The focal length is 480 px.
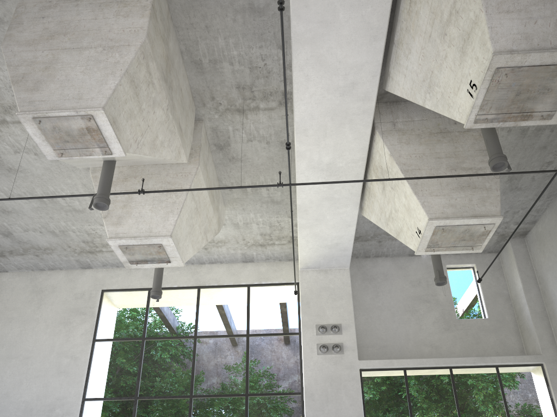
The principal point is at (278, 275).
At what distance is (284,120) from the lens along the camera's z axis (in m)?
9.52

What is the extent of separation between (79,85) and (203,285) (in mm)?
8856

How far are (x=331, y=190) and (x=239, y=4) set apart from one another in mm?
4147

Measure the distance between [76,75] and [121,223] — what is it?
2957 millimetres

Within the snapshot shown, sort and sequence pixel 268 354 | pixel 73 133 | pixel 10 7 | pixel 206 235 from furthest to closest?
pixel 268 354 > pixel 206 235 > pixel 10 7 > pixel 73 133

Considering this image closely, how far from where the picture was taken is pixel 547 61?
17.4 feet

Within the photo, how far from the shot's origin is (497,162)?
632cm

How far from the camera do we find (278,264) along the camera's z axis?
14.5m

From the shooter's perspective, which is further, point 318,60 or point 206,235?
point 206,235

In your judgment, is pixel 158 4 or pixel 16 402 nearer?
pixel 158 4

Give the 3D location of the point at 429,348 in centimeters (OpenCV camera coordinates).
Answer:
(412, 202, 1299)

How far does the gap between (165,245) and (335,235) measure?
4.93m

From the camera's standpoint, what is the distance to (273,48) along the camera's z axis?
8.09 metres

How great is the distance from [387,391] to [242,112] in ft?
79.9

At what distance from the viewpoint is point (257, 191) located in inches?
453

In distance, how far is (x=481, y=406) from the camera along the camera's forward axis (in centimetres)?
2986

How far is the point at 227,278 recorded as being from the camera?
47.1 feet

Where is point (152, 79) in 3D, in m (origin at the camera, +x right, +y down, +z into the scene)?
(-1.73, -2.69, 6.57)

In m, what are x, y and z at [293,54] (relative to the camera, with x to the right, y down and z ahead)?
(0.23, -3.40, 7.34)

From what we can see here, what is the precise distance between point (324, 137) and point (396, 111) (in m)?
1.47

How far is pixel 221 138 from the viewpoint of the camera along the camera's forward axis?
993cm

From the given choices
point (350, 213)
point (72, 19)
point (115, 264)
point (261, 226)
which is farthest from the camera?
point (115, 264)
